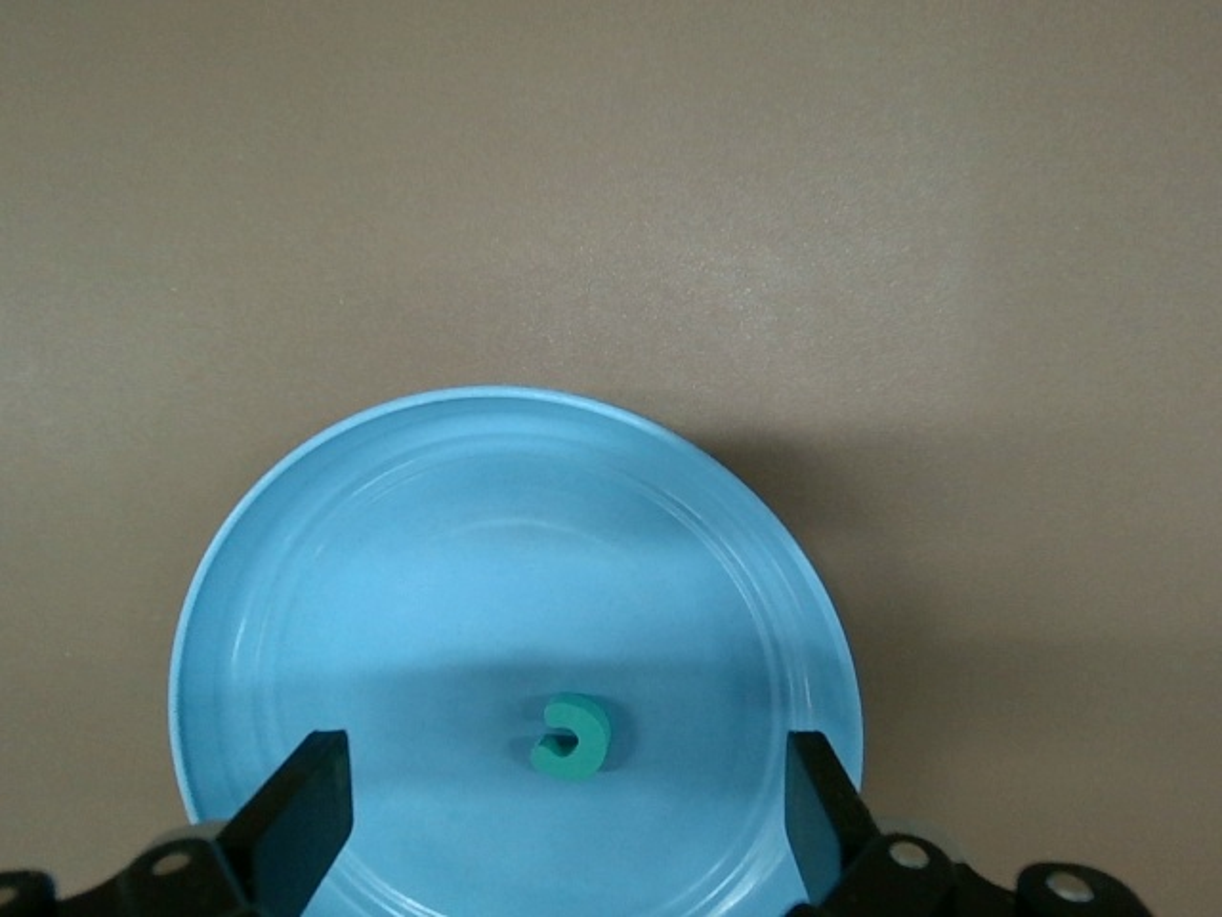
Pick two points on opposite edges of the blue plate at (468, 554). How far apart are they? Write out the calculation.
Physical span ≈ 19.1 cm
Edge pixels: (174, 652), (846, 652)
Span in pixels = 846 - 174 = 672 px
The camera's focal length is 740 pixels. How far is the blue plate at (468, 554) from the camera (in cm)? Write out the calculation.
Distance = focal length × physical span / span in pixels = 740 × 19.1 / 672 = 21.0 cm
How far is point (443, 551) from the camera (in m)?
0.23
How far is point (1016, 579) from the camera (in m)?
0.21
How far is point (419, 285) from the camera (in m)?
0.22
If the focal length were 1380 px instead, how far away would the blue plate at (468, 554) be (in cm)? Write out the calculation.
Distance = focal length × physical span / span in pixels = 1380 × 19.1 / 672 = 39.2 cm
